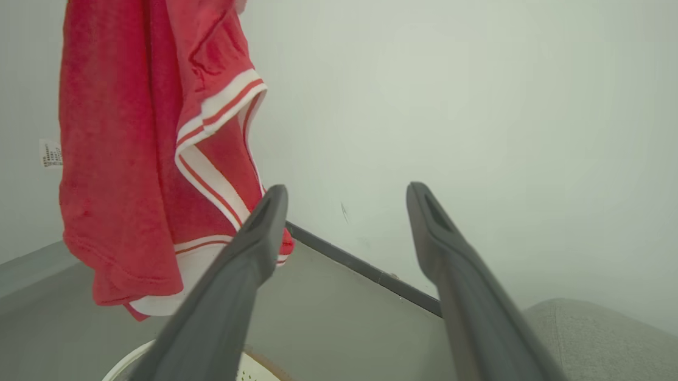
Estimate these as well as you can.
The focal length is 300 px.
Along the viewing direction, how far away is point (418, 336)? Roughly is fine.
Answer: ~826 millimeters
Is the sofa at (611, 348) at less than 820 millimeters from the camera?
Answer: yep
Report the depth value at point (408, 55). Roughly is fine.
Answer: ~711 millimeters
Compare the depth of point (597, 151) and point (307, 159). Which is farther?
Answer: point (307, 159)
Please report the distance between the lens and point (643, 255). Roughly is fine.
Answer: ~593 millimeters
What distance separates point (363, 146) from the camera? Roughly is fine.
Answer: ~823 millimeters
